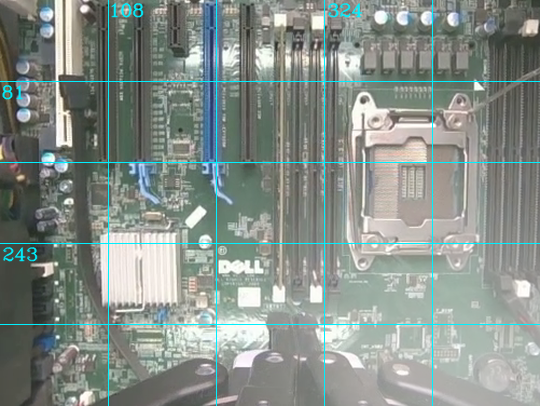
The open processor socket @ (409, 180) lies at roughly 0.247 m from the camera.
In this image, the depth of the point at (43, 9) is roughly 0.237 m.
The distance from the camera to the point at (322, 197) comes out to 0.248 m.
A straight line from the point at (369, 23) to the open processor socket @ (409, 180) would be 0.093 m long.
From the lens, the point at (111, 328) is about 0.247 m away.
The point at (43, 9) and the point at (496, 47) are 0.259 m apart.
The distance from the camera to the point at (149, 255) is 0.246 m.
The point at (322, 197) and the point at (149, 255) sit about 0.105 m from each other.
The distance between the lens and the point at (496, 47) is 0.238 m.
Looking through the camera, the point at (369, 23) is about 0.242 m away.
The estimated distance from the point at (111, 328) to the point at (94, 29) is 0.175 m.
